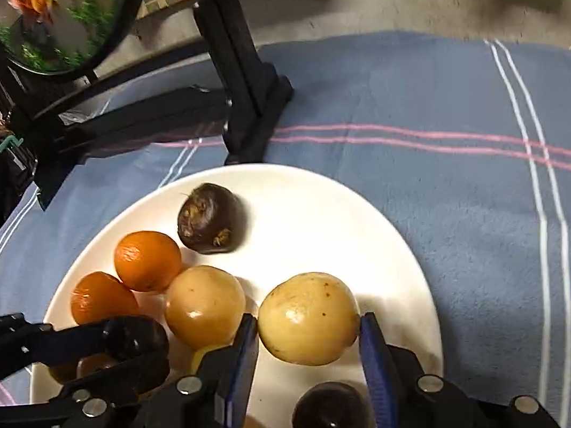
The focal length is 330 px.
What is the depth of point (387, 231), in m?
0.155
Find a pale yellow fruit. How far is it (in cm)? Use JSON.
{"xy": [309, 318], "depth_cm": 11.0}
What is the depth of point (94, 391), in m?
0.100
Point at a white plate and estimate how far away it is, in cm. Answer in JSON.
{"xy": [368, 238], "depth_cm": 16.0}
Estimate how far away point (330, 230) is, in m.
0.176
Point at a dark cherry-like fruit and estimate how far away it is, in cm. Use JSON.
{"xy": [330, 414], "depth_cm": 11.6}
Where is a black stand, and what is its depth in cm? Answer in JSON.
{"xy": [242, 103], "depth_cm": 24.2}
